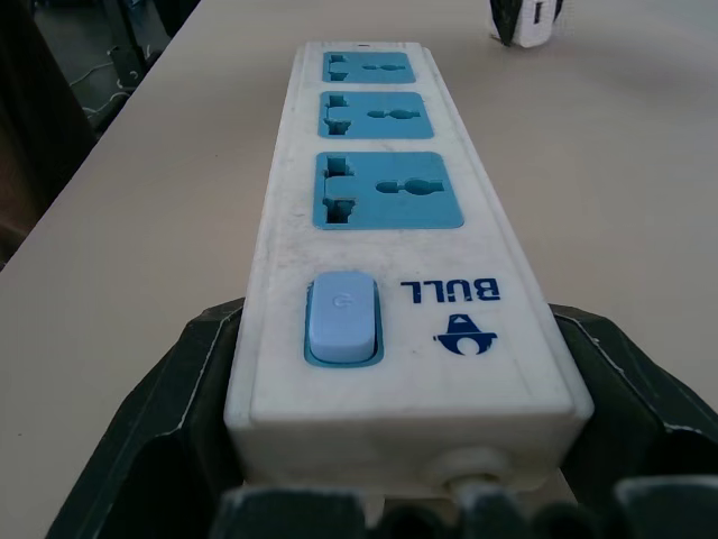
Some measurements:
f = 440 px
Operator: Is the spot at (357, 61) nearer the camera than the spot at (539, 396) is? Write 1 for yes and 0 for no.
Robot: 0
Operator: Work out how far the spot at (535, 438) is from the camera's viewpoint. Report lengths in meters. Number only.
Robot: 0.066
Operator: Please give distance of the spot at (357, 61) from the spot at (261, 449). Report lengths in meters. Number only.
Robot: 0.150
Operator: Give me the depth of the spot at (269, 266). Report lengths in meters. Number only.
Robot: 0.084
Operator: Between the spot at (401, 446) and the spot at (269, 266), how far is it (meters)? Number only.
Robot: 0.039
